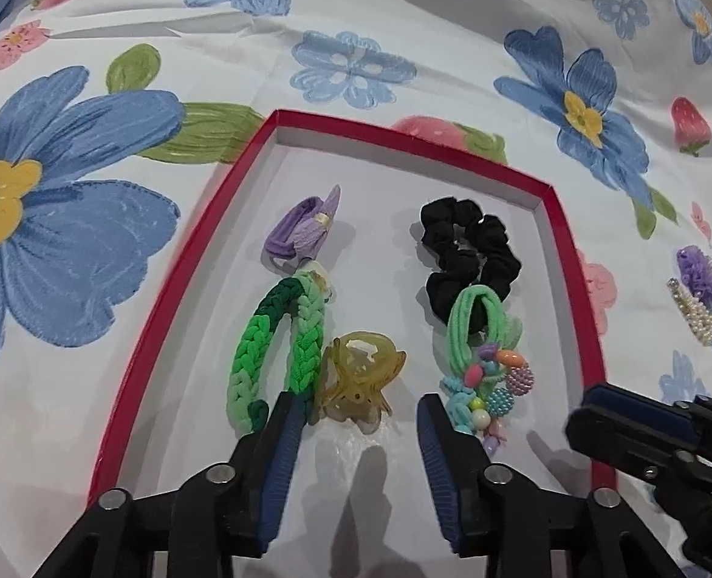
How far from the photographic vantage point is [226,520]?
0.211ft

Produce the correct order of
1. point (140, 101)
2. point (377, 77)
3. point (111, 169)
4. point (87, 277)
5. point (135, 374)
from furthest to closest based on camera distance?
point (377, 77) → point (140, 101) → point (111, 169) → point (87, 277) → point (135, 374)

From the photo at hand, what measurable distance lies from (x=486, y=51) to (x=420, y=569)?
0.480 meters

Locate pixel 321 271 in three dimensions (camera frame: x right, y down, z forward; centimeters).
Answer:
(-1.7, -0.9, 18.6)

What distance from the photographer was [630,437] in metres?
0.098

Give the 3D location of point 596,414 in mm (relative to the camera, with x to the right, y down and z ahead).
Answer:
(87, 44, 110)

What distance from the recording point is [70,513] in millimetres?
96

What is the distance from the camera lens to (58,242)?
0.507ft

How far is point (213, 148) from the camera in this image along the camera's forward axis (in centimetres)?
21.8

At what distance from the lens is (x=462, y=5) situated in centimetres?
33.0

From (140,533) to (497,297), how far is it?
0.176 m

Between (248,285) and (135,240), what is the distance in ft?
0.218

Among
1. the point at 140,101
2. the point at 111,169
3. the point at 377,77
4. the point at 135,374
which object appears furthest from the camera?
the point at 377,77

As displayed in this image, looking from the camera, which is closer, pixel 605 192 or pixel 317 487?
pixel 317 487

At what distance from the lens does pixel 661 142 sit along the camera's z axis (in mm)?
430

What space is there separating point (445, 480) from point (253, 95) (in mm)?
287

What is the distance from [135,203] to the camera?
7.05 inches

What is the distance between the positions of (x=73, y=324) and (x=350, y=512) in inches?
5.87

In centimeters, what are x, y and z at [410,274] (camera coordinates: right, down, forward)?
(3.0, -0.8, 20.8)

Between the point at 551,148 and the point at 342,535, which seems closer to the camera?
the point at 342,535

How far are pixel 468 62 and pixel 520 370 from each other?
0.346 meters

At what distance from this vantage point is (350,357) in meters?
0.153
